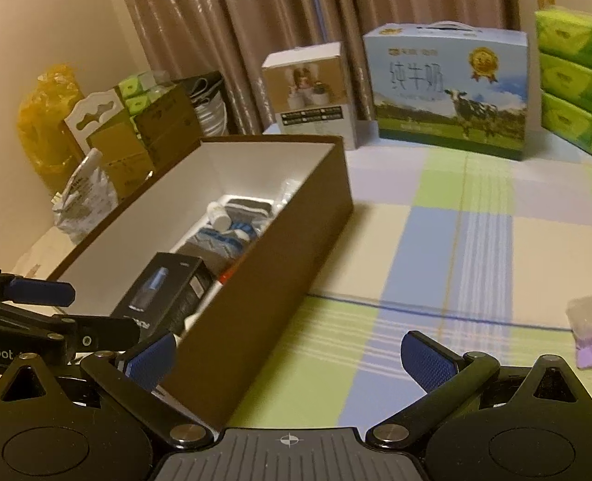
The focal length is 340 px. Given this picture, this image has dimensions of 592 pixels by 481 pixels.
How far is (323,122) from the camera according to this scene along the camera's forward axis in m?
0.580

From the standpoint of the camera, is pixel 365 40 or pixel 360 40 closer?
pixel 365 40

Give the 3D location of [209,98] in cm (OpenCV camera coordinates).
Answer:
(-38.2, -63.5, 141.6)

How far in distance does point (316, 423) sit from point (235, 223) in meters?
0.296

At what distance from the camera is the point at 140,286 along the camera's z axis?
39.1 centimetres

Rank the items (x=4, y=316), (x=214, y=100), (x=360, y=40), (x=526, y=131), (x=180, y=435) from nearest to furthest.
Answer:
1. (x=180, y=435)
2. (x=4, y=316)
3. (x=526, y=131)
4. (x=360, y=40)
5. (x=214, y=100)

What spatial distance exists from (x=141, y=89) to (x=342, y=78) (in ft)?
3.497

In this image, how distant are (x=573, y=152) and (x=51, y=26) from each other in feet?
6.646

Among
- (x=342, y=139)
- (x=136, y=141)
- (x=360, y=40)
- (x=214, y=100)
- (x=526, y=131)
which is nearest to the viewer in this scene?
(x=342, y=139)

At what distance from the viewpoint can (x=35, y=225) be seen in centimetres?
130.6

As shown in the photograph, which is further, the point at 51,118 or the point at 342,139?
the point at 51,118

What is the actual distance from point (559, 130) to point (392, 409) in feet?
1.971

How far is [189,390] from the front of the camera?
237 millimetres

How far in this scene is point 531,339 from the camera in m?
0.273

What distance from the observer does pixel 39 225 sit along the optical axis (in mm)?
1322

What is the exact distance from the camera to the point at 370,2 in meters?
1.111

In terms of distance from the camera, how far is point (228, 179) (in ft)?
1.834

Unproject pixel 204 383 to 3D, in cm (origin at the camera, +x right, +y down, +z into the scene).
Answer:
(-7.3, 11.4, 25.3)

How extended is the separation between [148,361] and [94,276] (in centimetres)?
36.2

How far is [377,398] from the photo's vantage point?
0.921 ft

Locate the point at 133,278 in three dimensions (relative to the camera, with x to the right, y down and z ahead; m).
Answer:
(-0.230, 0.053, 0.449)

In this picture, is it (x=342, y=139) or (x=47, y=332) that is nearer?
(x=47, y=332)

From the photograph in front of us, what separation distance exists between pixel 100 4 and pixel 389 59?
1.776 metres
